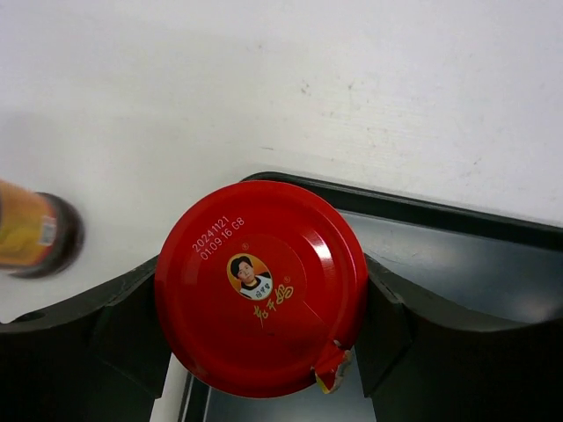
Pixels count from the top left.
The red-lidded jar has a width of 5.8 centimetres.
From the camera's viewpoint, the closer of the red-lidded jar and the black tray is the red-lidded jar.
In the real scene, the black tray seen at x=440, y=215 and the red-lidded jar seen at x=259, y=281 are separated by 23.0 centimetres, point to point.
